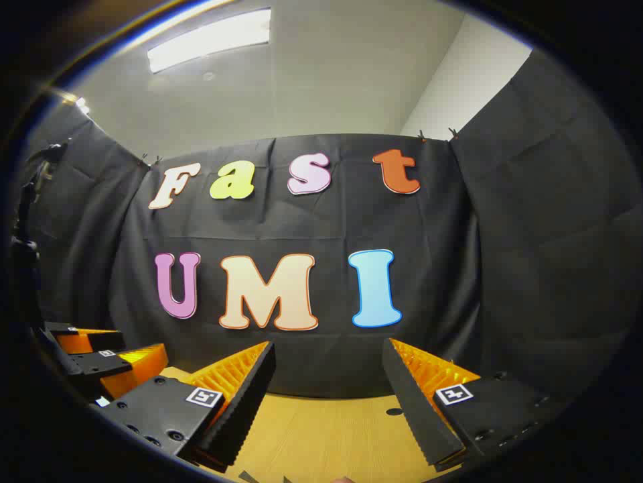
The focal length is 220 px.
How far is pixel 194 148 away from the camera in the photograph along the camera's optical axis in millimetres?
2196

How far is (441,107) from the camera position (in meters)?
1.14

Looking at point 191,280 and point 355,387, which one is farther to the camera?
point 191,280

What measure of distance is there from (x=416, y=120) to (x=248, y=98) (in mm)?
1652

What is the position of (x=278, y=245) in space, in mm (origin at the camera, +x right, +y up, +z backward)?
(-158, -15, -783)

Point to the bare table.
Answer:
[330, 436]

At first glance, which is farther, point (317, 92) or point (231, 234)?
point (317, 92)

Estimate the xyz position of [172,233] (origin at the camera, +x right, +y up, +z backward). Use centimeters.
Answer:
(-68.5, 4.5, -80.7)

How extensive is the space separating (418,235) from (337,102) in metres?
1.78

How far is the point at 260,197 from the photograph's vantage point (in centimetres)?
85.4

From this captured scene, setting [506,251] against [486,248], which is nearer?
[506,251]

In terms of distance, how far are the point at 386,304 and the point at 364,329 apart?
11.9 centimetres

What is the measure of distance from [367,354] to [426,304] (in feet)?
0.95

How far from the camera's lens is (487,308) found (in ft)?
2.03

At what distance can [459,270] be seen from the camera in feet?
2.31

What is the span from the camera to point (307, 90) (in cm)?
150.8

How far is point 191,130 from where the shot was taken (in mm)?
1849

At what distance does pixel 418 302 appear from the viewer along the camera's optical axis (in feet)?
2.20
